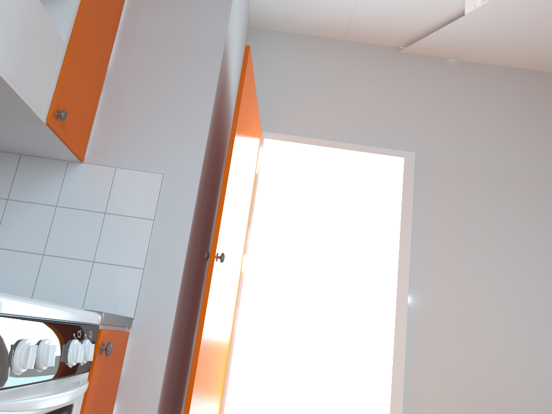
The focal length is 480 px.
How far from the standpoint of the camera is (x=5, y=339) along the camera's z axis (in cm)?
81

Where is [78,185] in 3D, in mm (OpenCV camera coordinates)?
(-703, -63, 1832)

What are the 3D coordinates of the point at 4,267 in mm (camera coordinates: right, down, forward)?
(-934, 238, 1736)

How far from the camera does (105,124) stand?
191cm

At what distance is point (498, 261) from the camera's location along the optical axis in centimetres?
274

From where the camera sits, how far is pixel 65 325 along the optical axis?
1076mm

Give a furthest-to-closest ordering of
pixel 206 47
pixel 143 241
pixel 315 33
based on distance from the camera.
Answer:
pixel 315 33
pixel 206 47
pixel 143 241

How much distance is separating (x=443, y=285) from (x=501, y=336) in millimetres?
398

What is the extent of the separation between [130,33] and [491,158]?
2.20 metres

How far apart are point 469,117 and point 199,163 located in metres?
1.95

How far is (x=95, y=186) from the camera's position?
1833mm

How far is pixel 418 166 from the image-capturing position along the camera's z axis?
9.48 ft

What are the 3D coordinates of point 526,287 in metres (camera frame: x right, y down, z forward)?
(1.50, 0.48, 2.70)

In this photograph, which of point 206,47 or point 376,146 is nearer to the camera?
point 206,47

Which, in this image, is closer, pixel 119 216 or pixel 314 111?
pixel 119 216

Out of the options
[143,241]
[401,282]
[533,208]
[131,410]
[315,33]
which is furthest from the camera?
[315,33]

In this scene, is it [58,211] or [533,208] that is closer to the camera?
[58,211]

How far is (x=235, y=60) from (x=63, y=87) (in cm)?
115

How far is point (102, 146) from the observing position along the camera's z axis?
188 centimetres

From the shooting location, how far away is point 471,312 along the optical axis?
8.71 feet

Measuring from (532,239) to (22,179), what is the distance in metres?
2.69

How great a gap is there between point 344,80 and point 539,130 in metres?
1.25

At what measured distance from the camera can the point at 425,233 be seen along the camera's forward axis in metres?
2.77
